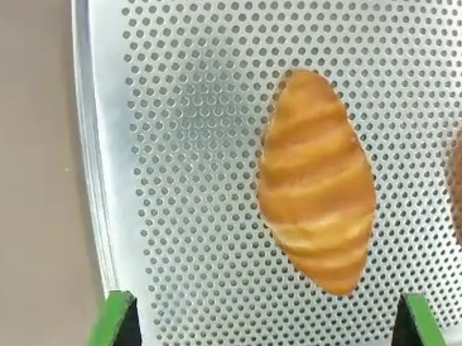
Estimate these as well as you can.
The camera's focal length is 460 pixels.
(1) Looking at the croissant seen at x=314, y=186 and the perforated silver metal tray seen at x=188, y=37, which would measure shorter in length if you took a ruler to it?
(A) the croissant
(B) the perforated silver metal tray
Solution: (A) the croissant
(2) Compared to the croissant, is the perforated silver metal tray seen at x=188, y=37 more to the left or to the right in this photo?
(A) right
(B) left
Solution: (B) left
